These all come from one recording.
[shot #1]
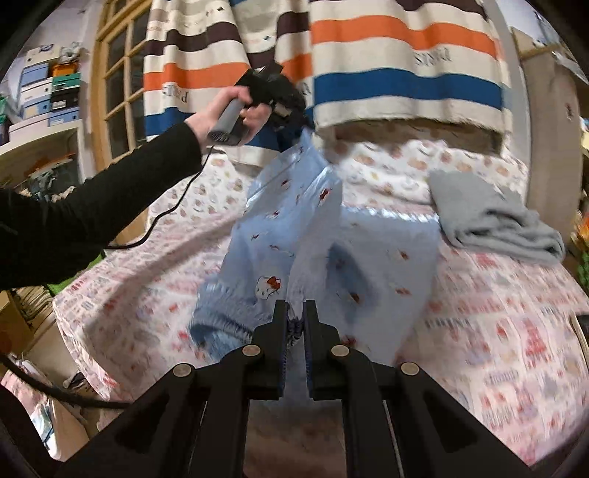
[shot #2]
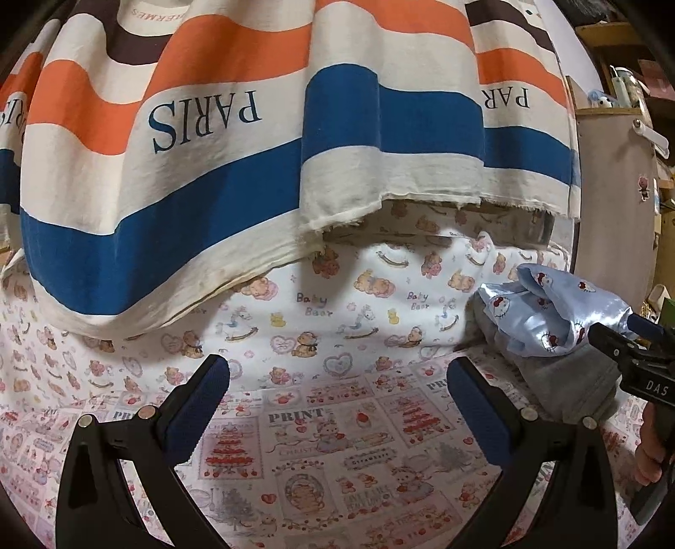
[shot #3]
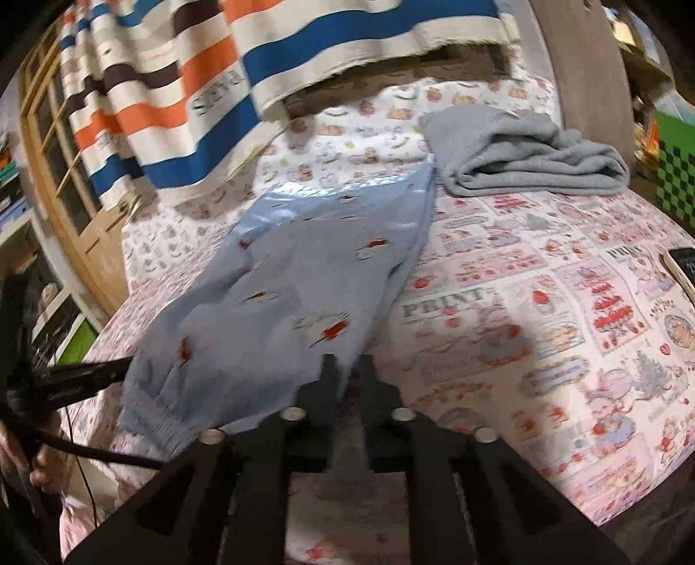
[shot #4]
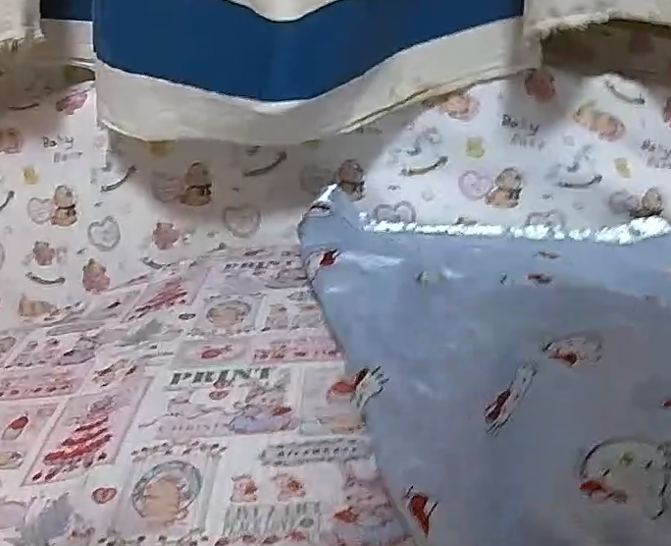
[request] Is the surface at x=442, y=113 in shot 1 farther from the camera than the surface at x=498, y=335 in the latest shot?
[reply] Yes.
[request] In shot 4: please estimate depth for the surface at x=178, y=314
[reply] 36.7 cm.
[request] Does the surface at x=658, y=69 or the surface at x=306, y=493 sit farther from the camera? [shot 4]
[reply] The surface at x=658, y=69.
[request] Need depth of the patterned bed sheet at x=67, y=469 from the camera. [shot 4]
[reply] 23.4 cm.
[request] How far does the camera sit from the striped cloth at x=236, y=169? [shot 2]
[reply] 20.1 cm.
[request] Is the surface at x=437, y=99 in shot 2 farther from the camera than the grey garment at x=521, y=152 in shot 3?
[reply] No.
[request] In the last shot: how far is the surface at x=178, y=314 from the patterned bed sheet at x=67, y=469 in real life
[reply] 14.6 cm.
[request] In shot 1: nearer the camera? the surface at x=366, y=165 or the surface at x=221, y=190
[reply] The surface at x=366, y=165.
